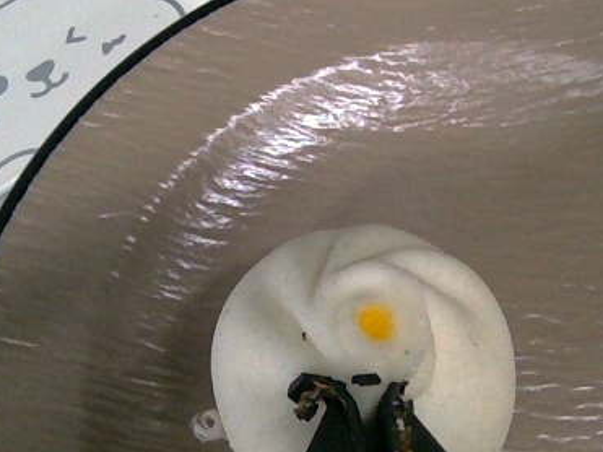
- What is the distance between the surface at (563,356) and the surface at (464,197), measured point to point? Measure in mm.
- It comes to 48 millimetres.
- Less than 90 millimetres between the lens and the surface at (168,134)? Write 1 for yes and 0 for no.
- 0
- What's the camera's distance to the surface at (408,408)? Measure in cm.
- That's 8.8 centimetres.
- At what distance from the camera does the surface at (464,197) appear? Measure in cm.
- 16.9 centimetres from the camera.
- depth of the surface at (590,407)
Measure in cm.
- Maybe 13.6 centimetres.
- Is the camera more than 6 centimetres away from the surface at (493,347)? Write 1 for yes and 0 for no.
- 1
